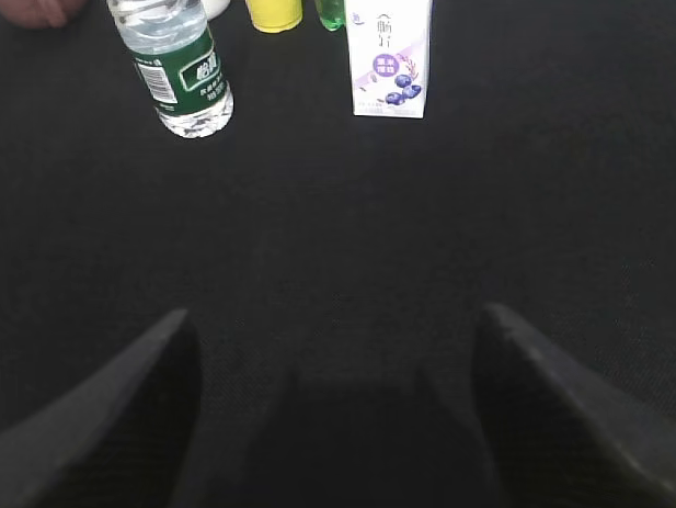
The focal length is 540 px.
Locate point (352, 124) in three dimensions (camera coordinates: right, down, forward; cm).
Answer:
(1.0, -9.2, 37.8)

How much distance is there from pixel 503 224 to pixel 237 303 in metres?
0.159

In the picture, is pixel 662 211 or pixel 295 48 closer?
pixel 662 211

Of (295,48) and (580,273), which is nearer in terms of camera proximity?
(580,273)

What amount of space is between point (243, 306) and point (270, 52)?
24.4 centimetres

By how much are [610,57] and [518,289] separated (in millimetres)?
224

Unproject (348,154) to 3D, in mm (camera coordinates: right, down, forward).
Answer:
(7, -67, 360)

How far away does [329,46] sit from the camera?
17.32 inches

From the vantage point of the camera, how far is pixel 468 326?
275mm

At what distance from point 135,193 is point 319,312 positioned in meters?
0.159

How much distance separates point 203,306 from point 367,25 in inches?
7.57

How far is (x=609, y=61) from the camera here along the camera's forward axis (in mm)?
392

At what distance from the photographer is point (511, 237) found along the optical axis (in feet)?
1.003

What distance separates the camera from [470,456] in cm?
23.8

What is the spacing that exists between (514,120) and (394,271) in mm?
148

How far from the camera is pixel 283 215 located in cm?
33.3

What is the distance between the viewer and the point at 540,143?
13.71 inches

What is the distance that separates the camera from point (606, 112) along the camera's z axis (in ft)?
1.182

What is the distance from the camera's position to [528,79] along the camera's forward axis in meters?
0.388

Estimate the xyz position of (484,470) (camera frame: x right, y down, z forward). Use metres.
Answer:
(0.063, 0.092, 0.234)
